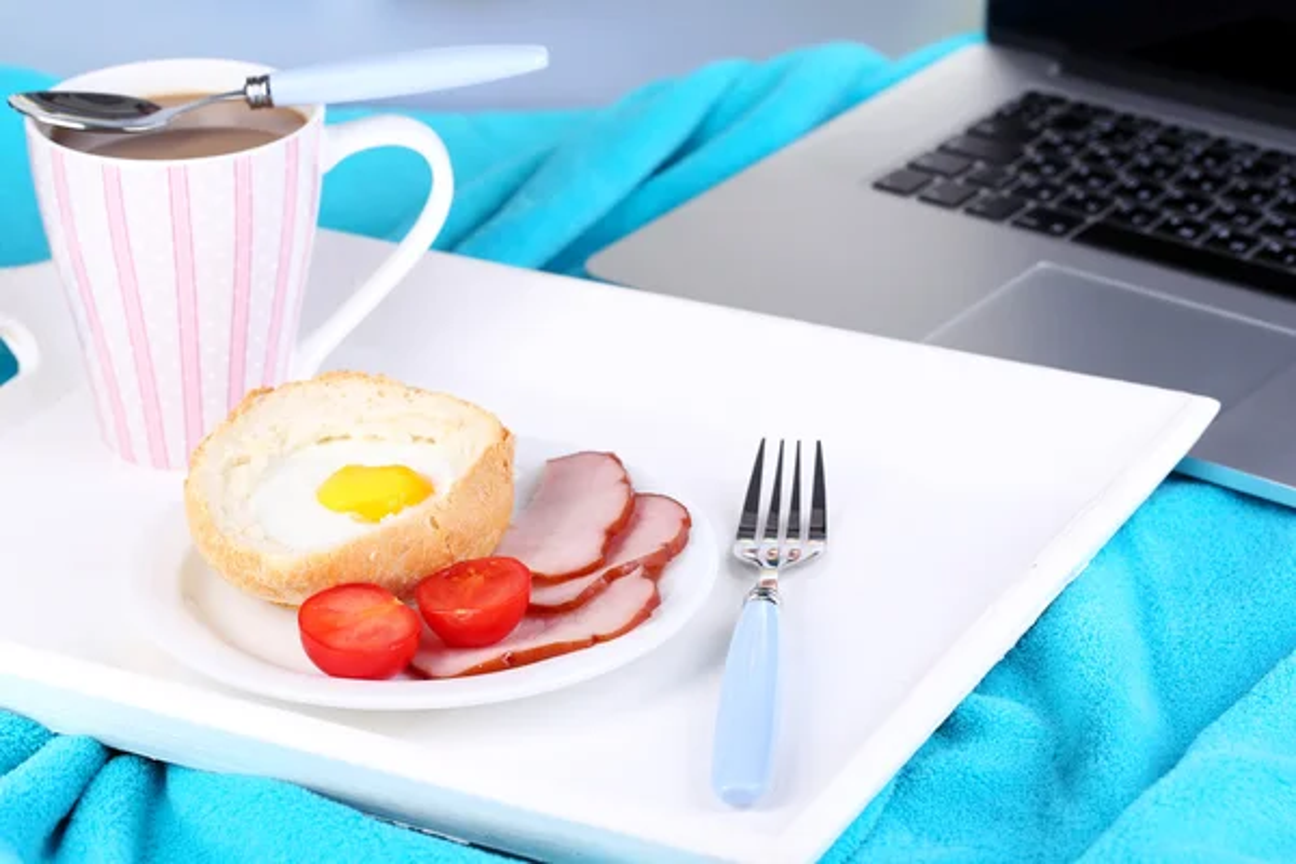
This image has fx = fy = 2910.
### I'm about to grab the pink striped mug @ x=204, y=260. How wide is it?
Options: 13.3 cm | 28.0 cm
13.3 cm

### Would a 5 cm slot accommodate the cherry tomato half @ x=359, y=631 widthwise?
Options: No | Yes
Yes

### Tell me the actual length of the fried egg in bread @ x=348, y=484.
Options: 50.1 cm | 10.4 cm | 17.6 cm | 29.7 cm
10.4 cm

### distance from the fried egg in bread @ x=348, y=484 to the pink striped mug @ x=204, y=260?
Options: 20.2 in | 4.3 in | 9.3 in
4.3 in

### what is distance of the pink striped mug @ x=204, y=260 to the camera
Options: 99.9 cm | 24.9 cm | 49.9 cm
99.9 cm

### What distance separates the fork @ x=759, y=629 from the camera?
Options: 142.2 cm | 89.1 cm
89.1 cm

